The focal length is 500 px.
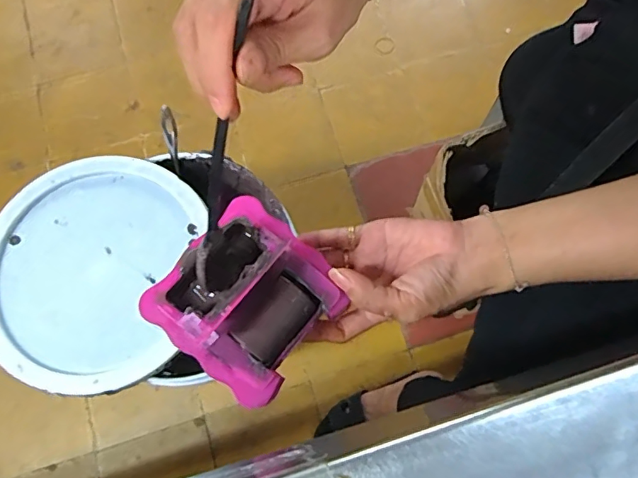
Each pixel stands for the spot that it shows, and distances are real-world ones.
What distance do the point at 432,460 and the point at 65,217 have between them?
0.607m

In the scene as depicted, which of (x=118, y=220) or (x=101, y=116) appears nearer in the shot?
(x=118, y=220)

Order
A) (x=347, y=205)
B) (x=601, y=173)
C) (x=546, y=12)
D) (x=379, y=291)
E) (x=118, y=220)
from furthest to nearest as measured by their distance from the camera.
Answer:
(x=546, y=12)
(x=347, y=205)
(x=118, y=220)
(x=601, y=173)
(x=379, y=291)

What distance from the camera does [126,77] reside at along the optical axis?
114.5cm

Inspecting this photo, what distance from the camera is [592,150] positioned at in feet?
1.231

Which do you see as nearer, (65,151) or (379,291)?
(379,291)

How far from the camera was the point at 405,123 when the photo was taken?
3.595 feet

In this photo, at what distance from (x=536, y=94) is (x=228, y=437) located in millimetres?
747

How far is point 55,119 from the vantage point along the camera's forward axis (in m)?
1.100

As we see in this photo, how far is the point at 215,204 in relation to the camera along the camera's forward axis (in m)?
0.694

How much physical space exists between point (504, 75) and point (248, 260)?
381mm

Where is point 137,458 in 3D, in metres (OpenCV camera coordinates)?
(-0.317, 0.387, 0.891)

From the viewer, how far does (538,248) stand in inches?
12.37

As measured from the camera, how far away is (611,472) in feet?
0.643

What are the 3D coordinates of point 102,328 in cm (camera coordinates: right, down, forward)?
(-26.2, 10.9, 61.9)

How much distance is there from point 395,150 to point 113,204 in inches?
24.26

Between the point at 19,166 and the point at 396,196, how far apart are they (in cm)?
77.9

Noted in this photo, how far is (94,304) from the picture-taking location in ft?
2.075

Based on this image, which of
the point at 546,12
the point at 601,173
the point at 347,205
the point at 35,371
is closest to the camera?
the point at 601,173

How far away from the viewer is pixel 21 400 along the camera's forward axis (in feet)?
3.116

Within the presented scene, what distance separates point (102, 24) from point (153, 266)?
2.641 feet

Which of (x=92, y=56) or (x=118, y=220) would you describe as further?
(x=92, y=56)

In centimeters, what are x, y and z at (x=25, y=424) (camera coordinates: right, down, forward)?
(-53.2, 33.7, 93.4)
